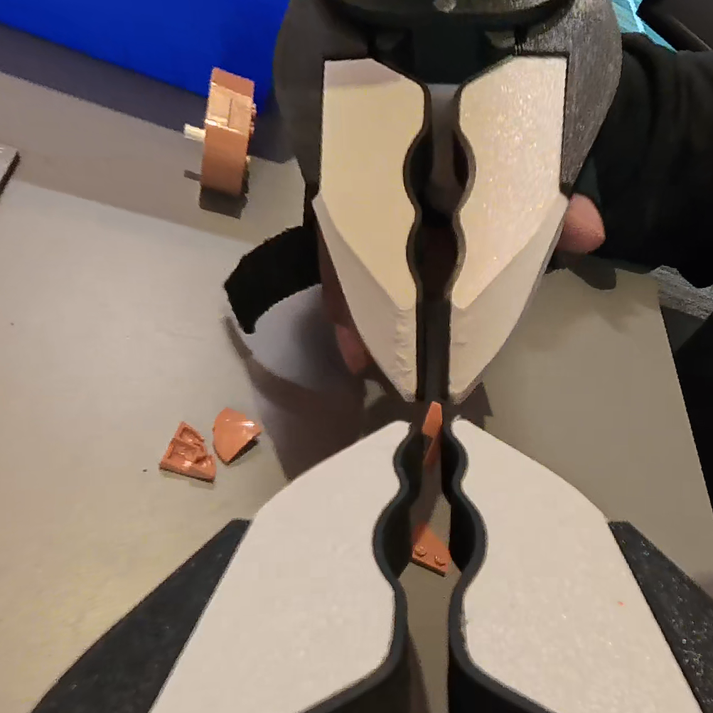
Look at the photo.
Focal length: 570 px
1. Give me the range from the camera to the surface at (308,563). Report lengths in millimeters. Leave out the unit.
82
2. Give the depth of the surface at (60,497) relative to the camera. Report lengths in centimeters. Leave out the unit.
17.5
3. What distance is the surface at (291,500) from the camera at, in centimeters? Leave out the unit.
9.8
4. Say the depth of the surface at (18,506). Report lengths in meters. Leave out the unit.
0.171
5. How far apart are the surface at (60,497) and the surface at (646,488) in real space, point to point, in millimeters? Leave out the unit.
235
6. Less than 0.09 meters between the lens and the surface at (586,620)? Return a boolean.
true
